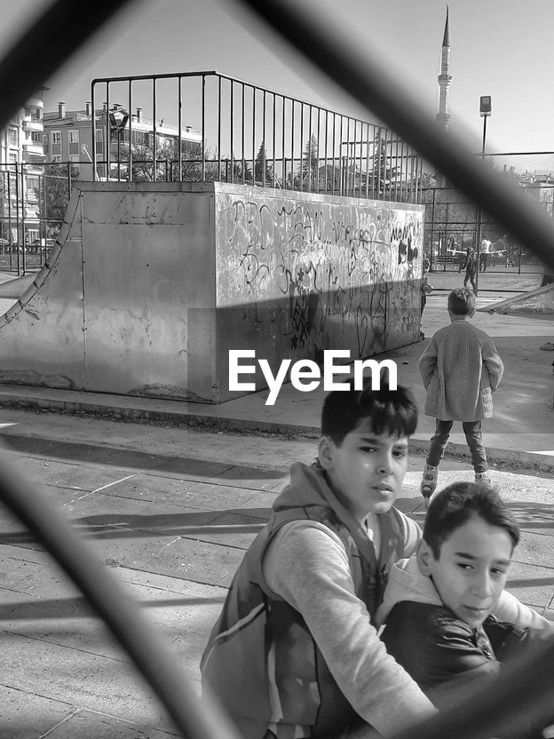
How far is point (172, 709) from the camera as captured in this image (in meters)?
0.68

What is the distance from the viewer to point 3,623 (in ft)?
12.0

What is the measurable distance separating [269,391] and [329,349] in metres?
1.92

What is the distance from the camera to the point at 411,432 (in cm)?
183

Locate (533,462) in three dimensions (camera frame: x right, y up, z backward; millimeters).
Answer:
(1789, -648, -6166)

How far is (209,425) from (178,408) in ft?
1.80

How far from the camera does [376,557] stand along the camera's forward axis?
5.70ft

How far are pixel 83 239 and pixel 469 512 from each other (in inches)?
293

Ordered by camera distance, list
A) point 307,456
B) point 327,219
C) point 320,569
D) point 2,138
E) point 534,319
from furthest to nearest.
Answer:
1. point 534,319
2. point 327,219
3. point 307,456
4. point 320,569
5. point 2,138

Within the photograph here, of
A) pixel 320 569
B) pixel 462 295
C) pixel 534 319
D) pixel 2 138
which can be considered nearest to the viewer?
pixel 2 138

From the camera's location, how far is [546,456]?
6.14 meters

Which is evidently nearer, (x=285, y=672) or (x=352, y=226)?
(x=285, y=672)

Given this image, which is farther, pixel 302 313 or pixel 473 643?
pixel 302 313

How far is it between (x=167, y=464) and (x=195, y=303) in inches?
88.8

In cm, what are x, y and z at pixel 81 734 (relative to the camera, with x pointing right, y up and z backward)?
(-61, -114, -283)

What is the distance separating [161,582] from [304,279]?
6.08 m

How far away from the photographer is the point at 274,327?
9.19 metres

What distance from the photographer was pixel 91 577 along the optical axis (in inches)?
25.2

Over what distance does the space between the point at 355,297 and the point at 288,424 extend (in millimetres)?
4259

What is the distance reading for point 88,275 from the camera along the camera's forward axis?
28.2 feet

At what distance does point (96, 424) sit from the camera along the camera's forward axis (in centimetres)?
772

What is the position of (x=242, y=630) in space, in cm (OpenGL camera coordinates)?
(-6, -46, -157)

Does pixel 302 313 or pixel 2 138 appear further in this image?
pixel 302 313
